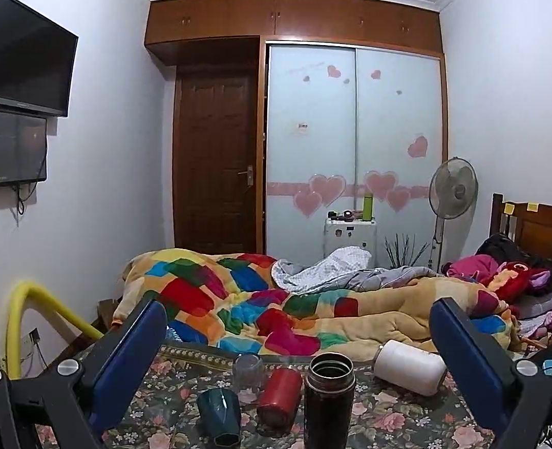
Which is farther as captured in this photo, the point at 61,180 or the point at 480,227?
the point at 480,227

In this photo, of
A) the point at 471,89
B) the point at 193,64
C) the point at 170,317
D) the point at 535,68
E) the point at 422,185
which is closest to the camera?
the point at 170,317

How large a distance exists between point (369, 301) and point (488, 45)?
1.897 m

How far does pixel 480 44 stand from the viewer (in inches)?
62.22

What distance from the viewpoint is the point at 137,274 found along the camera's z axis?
111.6 centimetres

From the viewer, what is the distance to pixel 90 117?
1.602 meters

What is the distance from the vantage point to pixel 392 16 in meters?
2.100

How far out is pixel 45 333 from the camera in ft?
3.840

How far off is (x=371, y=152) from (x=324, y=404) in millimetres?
2276

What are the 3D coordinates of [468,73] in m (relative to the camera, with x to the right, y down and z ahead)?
(1.427, -1.125, 1.834)

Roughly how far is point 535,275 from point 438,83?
1922 millimetres

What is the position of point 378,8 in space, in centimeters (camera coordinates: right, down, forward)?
(83.2, -180.9, 209.0)

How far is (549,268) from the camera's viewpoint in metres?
0.993

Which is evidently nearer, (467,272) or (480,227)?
(467,272)

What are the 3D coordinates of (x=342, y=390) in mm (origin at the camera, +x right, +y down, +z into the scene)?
(73, 191, 319)

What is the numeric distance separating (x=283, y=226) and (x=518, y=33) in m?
2.178

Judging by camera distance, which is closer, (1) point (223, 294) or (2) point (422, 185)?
(1) point (223, 294)

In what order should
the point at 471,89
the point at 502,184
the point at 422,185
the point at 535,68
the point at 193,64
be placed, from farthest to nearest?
the point at 193,64 > the point at 422,185 > the point at 471,89 > the point at 502,184 > the point at 535,68

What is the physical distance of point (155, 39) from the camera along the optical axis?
2166mm

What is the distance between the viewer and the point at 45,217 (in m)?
1.253

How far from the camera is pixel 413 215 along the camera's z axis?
2.398m

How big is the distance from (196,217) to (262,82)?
1481 millimetres

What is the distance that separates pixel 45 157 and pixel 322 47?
2.104 meters
